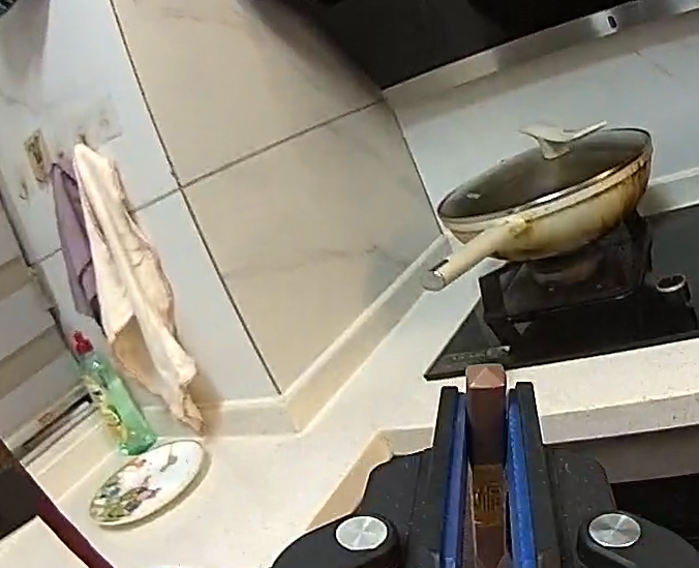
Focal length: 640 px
additional distance the spot at pixel (330, 169) beyond the spot at pixel (664, 261): 21.9 cm
the spot at pixel (143, 171) z-depth: 81.6 cm
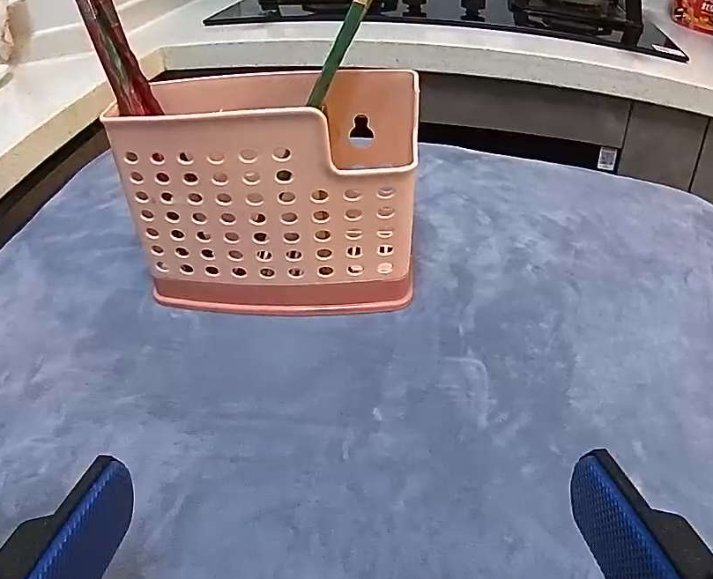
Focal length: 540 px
additional distance the spot at pixel (581, 256) beyond the spot at pixel (278, 391): 9.0 cm
the spot at pixel (421, 218) z-depth: 45.0 cm
